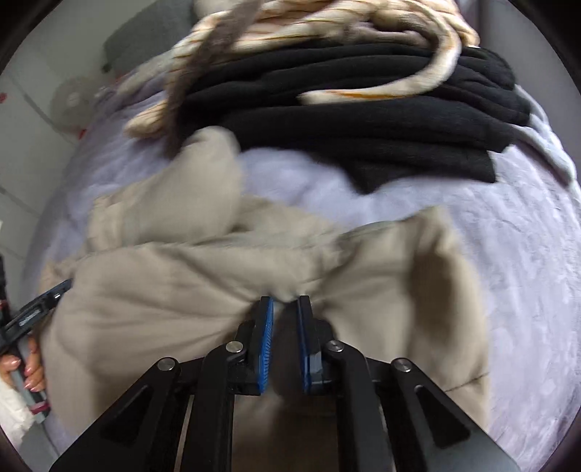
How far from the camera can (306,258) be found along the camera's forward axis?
0.124 m

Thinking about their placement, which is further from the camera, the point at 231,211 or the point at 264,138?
the point at 264,138

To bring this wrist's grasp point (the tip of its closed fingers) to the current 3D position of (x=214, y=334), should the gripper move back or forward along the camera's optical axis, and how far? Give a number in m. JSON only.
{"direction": "back", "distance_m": 0.023}

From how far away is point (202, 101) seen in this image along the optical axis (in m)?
0.190

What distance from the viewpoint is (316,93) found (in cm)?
15.8

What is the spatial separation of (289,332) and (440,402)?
0.261 ft

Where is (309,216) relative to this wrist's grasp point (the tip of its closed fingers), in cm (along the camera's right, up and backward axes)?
(1.7, 5.9, -2.7)

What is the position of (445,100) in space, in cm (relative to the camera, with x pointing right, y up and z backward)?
(14.2, 13.0, -12.6)

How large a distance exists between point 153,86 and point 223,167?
29.84 inches

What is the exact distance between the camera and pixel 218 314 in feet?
0.364

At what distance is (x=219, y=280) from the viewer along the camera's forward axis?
0.115 metres

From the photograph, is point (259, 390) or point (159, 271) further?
point (159, 271)

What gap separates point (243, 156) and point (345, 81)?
12.3 cm

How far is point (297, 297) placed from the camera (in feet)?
0.381

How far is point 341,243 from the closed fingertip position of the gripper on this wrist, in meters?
0.051

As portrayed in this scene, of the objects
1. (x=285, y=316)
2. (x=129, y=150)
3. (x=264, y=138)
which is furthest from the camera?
(x=129, y=150)

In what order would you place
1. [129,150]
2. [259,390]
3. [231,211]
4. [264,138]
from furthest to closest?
1. [129,150]
2. [264,138]
3. [231,211]
4. [259,390]

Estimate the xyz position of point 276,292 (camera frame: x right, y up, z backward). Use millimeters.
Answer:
(-5, -23, -118)

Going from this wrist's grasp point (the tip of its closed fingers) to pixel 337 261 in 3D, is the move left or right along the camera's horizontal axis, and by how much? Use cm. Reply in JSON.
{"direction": "right", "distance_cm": 2.9}

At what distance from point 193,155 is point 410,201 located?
0.553 feet

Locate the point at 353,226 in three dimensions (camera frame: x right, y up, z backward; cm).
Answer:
(5.2, 1.7, -16.5)

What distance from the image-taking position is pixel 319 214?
17.3 cm

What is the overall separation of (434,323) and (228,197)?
143mm

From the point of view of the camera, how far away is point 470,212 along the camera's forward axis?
0.453 ft

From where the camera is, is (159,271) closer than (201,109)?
Yes

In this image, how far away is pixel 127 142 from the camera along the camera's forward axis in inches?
16.87

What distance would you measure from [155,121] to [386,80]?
36.8 centimetres
